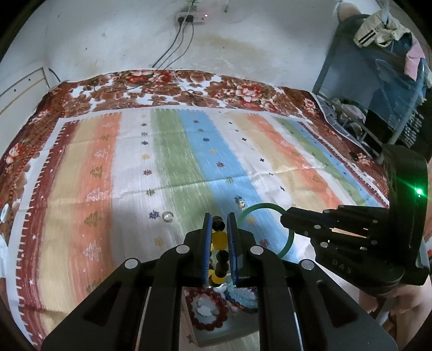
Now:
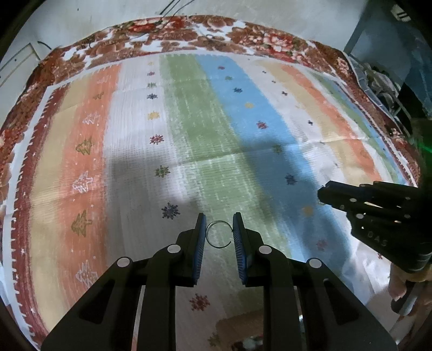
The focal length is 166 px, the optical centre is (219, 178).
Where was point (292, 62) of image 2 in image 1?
[259, 110]
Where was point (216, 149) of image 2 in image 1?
[186, 180]
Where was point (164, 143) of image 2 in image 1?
[152, 175]
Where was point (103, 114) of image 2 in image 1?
[110, 151]
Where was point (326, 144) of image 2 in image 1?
[274, 174]
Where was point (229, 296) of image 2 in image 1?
hidden
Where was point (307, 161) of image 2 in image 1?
[254, 187]
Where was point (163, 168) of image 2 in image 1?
[151, 190]
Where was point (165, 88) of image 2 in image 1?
[154, 137]
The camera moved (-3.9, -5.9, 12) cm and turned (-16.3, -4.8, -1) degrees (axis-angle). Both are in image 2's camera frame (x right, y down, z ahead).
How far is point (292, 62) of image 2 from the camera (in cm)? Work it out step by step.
Match in image 1: (259, 110)
Lens distortion: too large to triangulate
Depth ≈ 56.7 cm
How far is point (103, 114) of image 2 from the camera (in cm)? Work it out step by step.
Match in image 1: (110, 151)
Lens distortion: too large to triangulate
Depth ≈ 24.8 cm
